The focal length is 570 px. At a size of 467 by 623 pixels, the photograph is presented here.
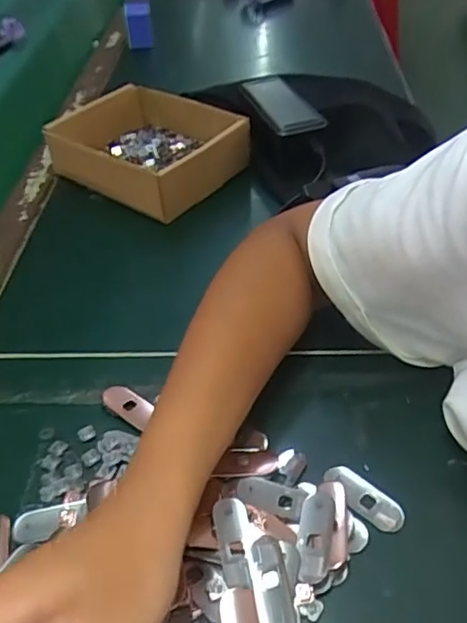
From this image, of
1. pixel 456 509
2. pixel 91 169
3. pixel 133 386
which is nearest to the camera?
pixel 456 509

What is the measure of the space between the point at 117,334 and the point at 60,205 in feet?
0.67

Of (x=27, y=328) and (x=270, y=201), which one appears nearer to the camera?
(x=27, y=328)

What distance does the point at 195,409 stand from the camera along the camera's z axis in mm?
302

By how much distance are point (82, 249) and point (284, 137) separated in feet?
0.72

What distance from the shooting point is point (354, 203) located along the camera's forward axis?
345 millimetres

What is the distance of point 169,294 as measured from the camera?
1.550 ft

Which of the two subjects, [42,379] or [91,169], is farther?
[91,169]

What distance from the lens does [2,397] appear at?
1.296ft

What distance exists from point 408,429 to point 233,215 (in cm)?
28.7

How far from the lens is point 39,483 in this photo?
13.50 inches

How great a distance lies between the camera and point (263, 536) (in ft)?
0.99

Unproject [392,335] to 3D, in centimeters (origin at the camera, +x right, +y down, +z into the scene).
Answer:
(10.4, 1.6, 36.8)

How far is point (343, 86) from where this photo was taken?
63.6cm

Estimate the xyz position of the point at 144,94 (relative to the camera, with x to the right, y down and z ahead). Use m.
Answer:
(-0.095, -0.233, 0.614)

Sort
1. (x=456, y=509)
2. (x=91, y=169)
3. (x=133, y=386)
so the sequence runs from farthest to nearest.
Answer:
(x=91, y=169), (x=133, y=386), (x=456, y=509)

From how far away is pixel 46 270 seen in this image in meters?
0.49

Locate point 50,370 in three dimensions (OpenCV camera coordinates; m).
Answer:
(-0.133, 0.043, 0.414)

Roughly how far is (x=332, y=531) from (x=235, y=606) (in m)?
0.06

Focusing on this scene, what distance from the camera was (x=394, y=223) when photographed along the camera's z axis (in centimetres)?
31.1

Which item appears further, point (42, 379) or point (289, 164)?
point (289, 164)

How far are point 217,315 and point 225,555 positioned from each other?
0.13m

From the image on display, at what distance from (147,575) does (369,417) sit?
0.623 feet
